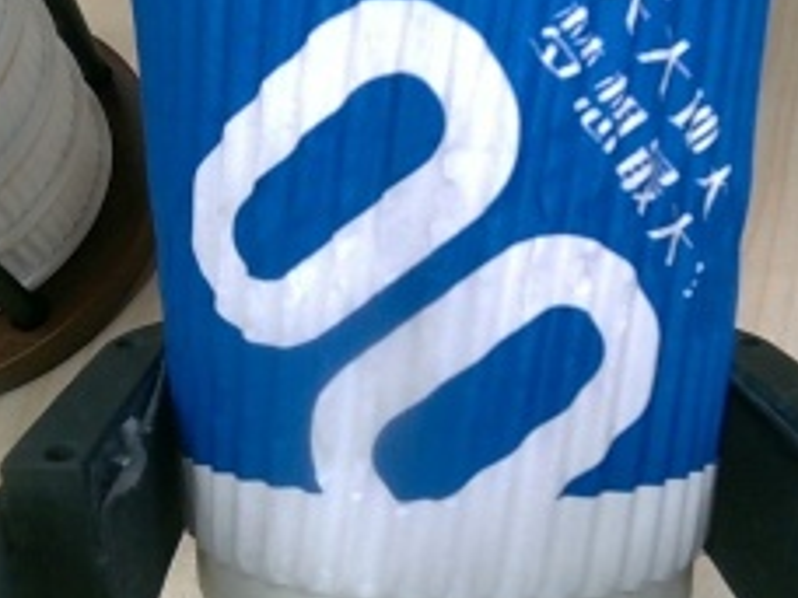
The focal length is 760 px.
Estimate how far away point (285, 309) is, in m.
0.064
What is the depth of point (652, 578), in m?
0.070
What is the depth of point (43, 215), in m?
0.155
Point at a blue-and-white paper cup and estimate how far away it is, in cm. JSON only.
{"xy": [453, 78], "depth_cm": 5.5}
